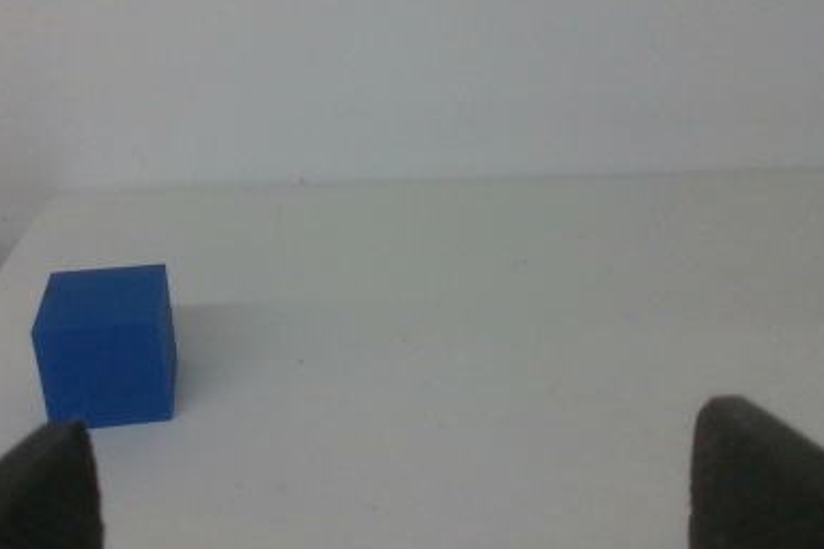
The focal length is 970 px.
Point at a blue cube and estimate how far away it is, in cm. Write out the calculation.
Position in the image: (102, 328)
Opposite edges: (98, 269), (110, 425)
Span in the image = sqrt((110 - 98)^2 + (425 - 269)^2) = 156 px
Actual span ≈ 6.9 cm
Depth = focal length * actual span / span in the image = 970 * 6.9 / 156 = 42.9 cm
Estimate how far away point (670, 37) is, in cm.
61.2
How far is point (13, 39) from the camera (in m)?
0.615
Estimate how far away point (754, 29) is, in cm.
61.0
